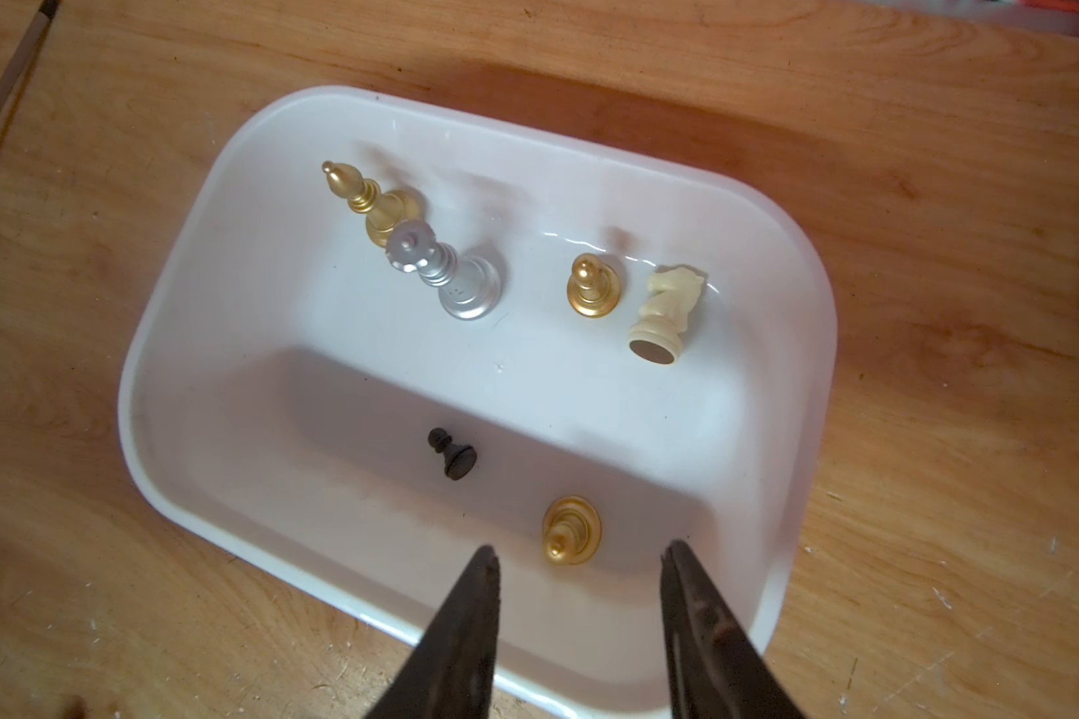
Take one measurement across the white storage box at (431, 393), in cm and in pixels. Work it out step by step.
True size ≈ 24.9 cm
Edges: (141, 321), (810, 488)
Size in the image = √((810 - 141)² + (488 - 321)²) = 690 px
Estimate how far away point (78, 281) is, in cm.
26.7
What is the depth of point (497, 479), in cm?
20.7
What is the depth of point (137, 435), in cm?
16.5
